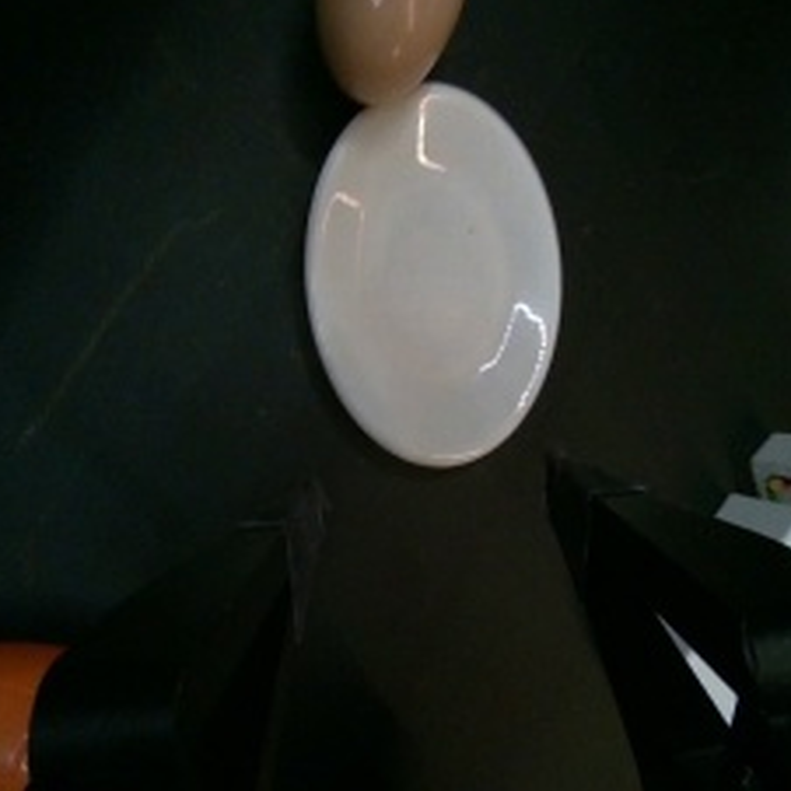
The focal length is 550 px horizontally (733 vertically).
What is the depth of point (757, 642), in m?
0.072
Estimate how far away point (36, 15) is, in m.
0.158
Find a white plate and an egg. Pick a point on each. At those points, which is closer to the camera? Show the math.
White plate: at (439, 278), depth ≈ 20.6 cm
Egg: at (390, 12), depth ≈ 16.5 cm
Depths: 16.5 < 20.6
Closer: egg
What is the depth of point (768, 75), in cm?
30.7
